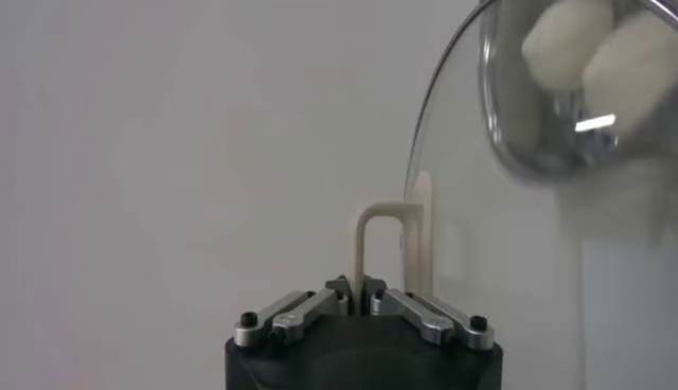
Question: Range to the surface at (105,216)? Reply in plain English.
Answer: Roughly 0.565 m from the viewpoint.

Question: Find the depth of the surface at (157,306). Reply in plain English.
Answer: Roughly 0.559 m.

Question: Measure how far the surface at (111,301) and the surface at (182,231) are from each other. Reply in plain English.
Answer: 0.163 m

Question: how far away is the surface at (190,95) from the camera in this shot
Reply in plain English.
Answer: Around 0.574 m.

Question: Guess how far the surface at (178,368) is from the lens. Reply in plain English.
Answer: Approximately 0.551 m.

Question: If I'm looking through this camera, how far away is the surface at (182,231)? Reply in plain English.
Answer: That's 0.565 m.

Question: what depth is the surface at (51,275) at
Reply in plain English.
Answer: Maybe 0.563 m.

